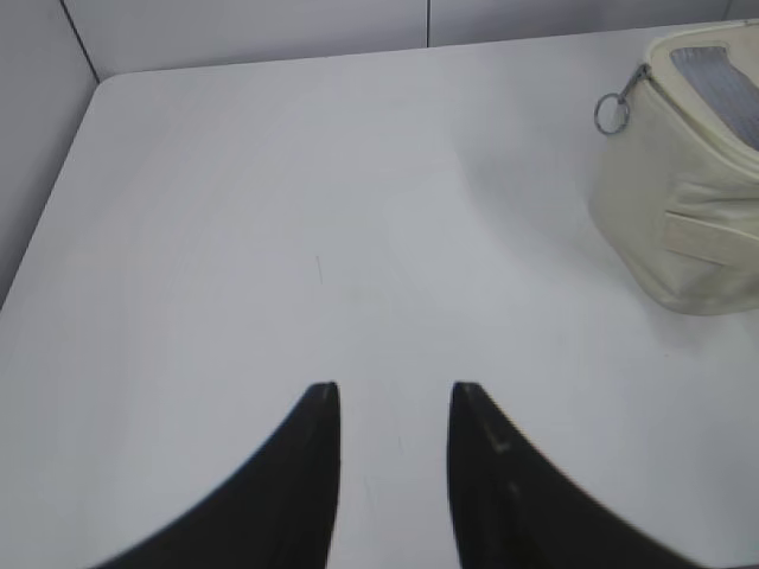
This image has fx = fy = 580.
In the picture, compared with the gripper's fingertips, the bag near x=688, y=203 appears higher.
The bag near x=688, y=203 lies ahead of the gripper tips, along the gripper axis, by 24.8 cm.
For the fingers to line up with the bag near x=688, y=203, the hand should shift 18.3 cm to the right.
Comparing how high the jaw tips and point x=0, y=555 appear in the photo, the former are higher.
